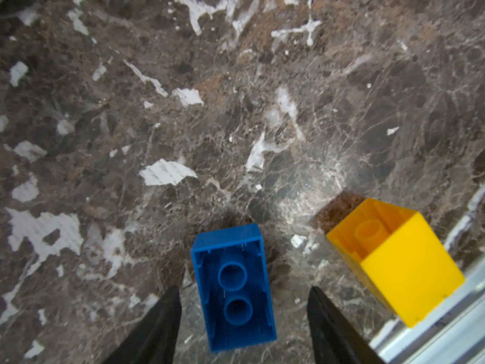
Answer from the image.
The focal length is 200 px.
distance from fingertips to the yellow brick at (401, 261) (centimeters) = 7.0
